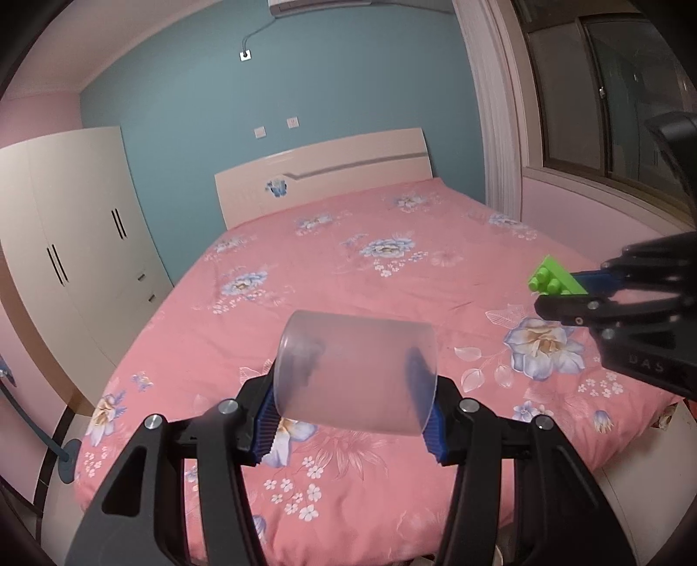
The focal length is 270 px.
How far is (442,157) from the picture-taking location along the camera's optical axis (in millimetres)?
1980

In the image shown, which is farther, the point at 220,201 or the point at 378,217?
the point at 220,201

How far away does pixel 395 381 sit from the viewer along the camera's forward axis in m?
0.083

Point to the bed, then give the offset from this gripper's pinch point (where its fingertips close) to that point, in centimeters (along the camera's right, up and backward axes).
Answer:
(392, 270), offset (13.6, 9.6, -74.6)

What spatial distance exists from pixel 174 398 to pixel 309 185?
71.84 inches

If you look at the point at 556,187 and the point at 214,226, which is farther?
the point at 214,226

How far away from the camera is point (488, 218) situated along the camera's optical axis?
113.0cm

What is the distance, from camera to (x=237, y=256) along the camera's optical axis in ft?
4.534

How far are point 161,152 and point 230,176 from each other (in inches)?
31.14

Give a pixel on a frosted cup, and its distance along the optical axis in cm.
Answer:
(357, 370), 8.4 cm

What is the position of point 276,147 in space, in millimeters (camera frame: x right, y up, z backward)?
(-601, 1128, -1858)

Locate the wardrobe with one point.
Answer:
(74, 244)

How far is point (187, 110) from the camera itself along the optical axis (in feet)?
5.131

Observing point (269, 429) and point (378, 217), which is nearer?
point (269, 429)

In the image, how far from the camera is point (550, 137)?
1.328m

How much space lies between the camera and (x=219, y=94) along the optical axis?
155.2 cm

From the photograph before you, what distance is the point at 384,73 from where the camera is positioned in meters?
1.607

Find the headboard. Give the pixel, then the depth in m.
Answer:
(323, 174), 1.958 m

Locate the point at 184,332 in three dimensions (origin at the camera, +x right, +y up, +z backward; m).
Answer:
(-0.574, -0.151, -0.782)

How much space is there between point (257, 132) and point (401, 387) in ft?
7.414

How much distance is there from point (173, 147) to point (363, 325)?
2561 millimetres
